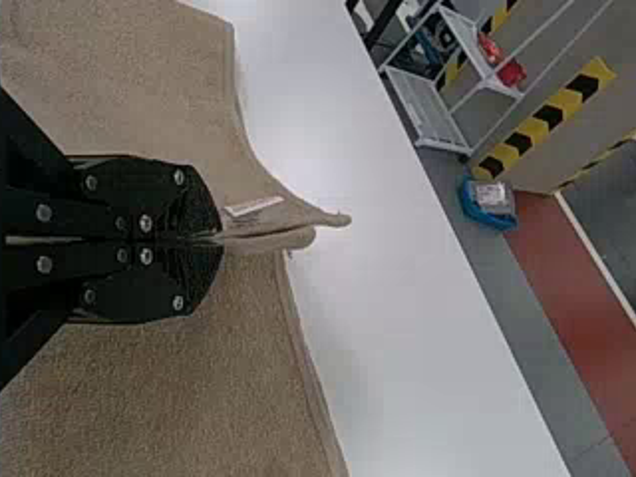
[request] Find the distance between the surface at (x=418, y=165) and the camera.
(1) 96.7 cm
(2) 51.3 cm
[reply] (2) 51.3 cm
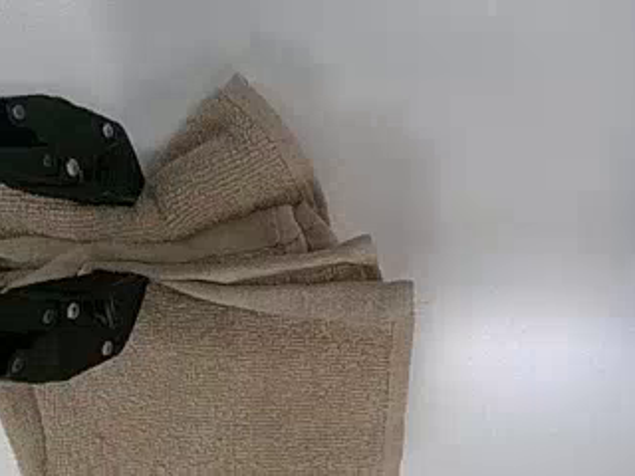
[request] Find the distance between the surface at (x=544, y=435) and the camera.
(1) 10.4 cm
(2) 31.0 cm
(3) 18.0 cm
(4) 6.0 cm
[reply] (2) 31.0 cm
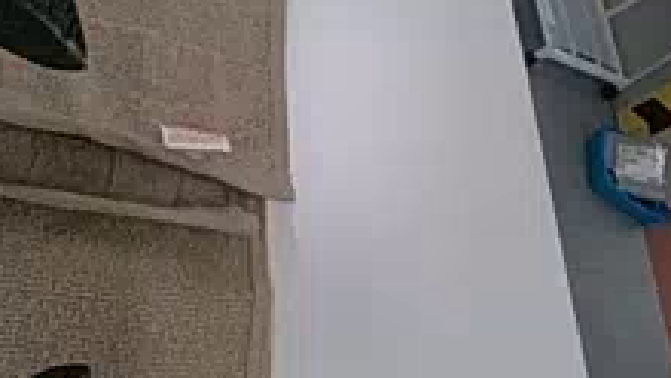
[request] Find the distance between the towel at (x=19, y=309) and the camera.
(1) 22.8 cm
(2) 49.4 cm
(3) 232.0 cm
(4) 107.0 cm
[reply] (1) 22.8 cm
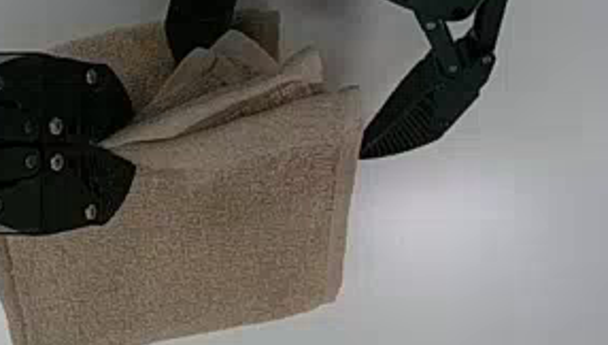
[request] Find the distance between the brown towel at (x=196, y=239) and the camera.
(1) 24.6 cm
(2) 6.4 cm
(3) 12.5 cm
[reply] (1) 24.6 cm
